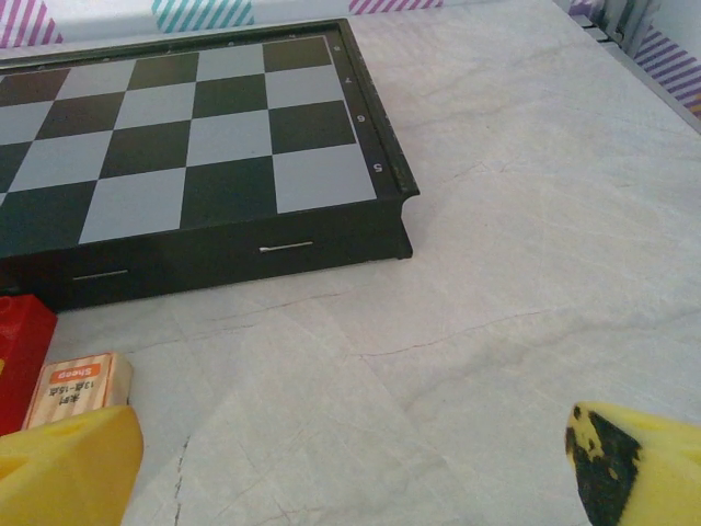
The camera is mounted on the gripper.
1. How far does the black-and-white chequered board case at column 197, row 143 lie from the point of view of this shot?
I'd estimate 20.8 cm.
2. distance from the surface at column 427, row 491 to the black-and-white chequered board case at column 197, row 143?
18.0 cm or so.
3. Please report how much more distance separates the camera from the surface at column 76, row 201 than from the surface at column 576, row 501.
Close to 4.4 cm.
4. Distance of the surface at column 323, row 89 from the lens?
Somewhere near 23.5 cm.
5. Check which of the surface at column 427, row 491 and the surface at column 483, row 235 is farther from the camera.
The surface at column 483, row 235, by depth.
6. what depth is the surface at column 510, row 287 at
Roughly 19.6 cm from the viewpoint.
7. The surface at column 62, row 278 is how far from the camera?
18.0 cm or so.
